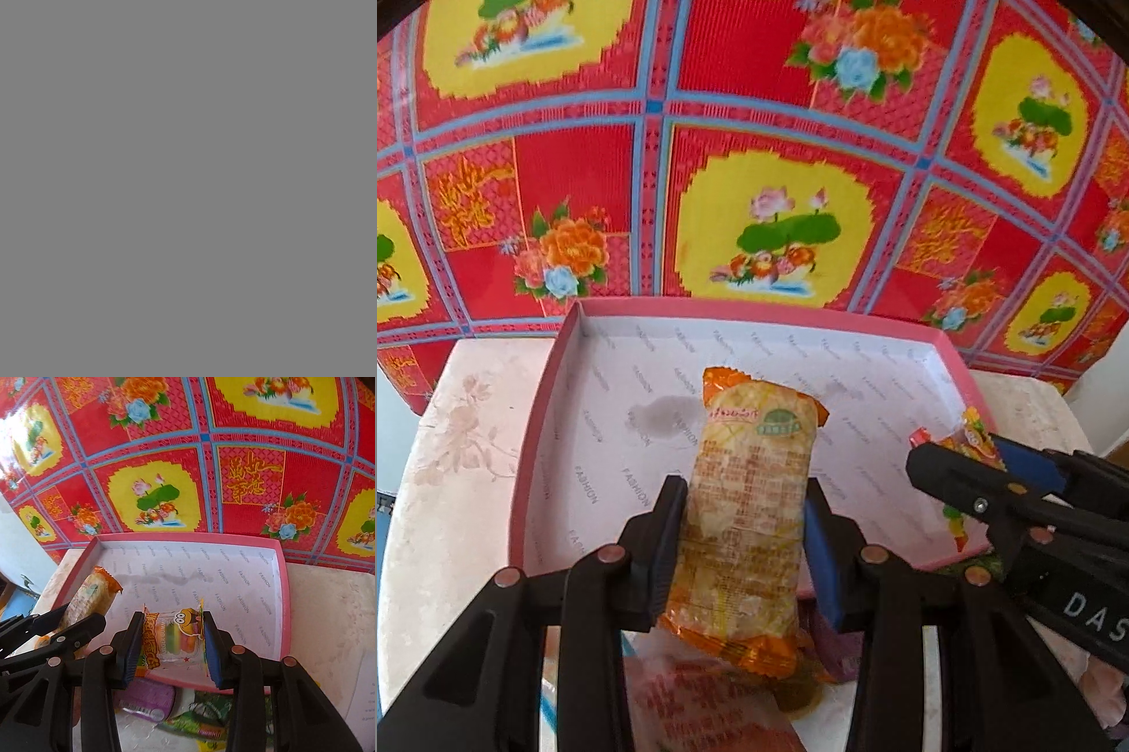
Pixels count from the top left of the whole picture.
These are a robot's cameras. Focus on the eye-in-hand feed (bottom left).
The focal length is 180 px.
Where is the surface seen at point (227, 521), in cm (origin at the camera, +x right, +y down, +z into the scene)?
(4.8, -5.1, 20.6)

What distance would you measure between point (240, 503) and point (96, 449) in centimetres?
17.3

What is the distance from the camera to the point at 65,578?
0.856ft

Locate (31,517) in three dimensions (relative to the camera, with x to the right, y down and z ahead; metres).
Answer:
(-0.327, -0.104, 0.256)

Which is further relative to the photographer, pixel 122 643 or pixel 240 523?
pixel 240 523

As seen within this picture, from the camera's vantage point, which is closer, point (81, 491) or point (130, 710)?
point (130, 710)

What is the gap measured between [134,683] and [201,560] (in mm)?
170

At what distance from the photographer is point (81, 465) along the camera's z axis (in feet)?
0.549

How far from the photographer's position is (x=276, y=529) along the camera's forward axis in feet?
0.636

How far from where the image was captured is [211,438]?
0.131m

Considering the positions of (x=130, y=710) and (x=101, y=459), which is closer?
(x=130, y=710)

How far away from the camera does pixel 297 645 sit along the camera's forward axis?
15.0 centimetres

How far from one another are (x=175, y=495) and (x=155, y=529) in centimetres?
6.5

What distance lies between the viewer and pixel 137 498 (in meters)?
0.203

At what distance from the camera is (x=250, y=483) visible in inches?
6.27

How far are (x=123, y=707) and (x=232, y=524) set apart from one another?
0.233 m

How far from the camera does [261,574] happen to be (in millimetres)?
209

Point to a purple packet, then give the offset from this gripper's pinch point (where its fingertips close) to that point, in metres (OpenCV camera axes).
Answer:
(147, 697), offset (-0.025, 0.081, -0.002)
